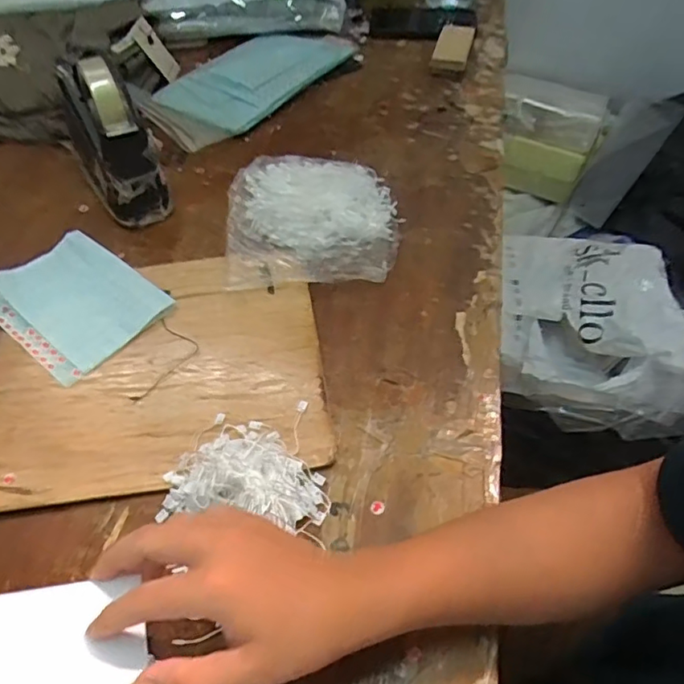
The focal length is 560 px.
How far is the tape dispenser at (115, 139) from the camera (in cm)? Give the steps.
Opposite edges: (77, 56), (151, 225)
True span ≈ 19.9 cm
Span in pixels = √((151 - 77)² + (225 - 56)²) = 184 px
Depth = focal length · true span / span in pixels = 560 · 19.9 / 184 = 60.6 cm
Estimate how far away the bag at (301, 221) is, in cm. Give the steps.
Opposite edges: (226, 221), (398, 221)
True span ≈ 17.7 cm
Span in pixels = 398 - 226 = 172 px
Depth = focal length · true span / span in pixels = 560 · 17.7 / 172 = 57.6 cm
